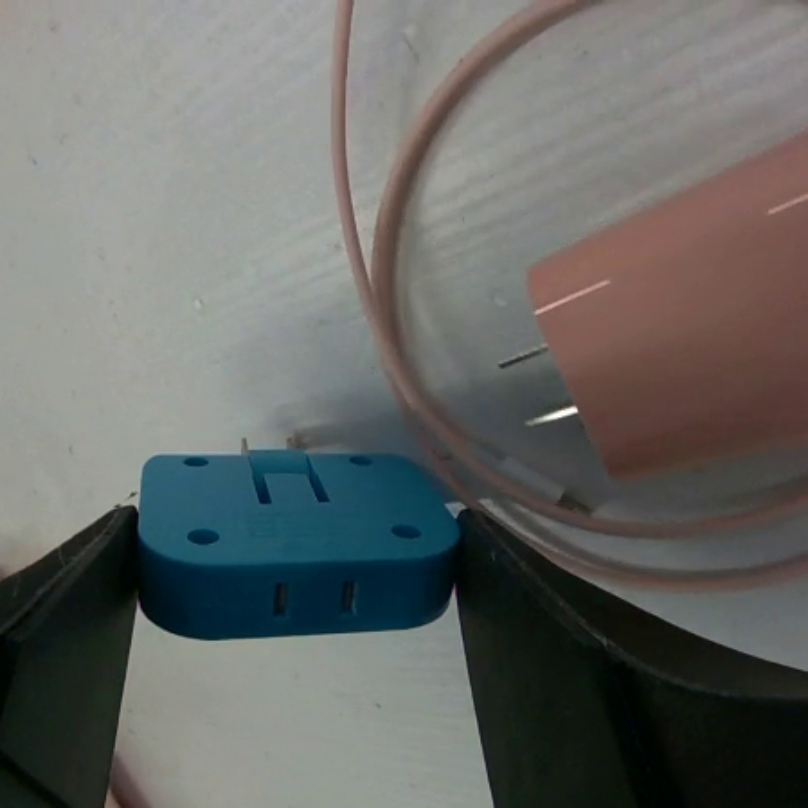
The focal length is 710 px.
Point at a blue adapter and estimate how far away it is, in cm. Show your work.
Pixel: (296, 558)
Edge pixels: (139, 548), (457, 537)
Apparent size = sqrt((457 - 139)^2 + (548 - 537)^2) = 318 px
Physical size: about 5.8 cm
Depth = focal length * physical size / apparent size = 710 * 5.8 / 318 = 12.9 cm
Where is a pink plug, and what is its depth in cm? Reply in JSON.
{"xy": [706, 306], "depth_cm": 10.0}
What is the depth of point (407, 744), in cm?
21.8
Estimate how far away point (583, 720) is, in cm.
7.7
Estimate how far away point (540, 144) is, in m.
0.130
